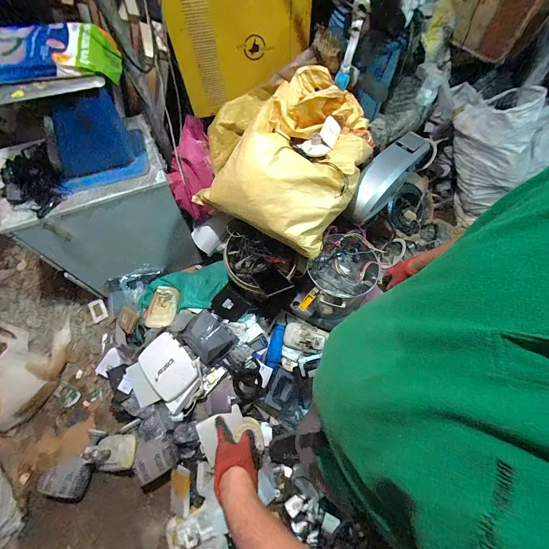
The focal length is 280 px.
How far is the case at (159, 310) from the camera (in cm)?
121.4
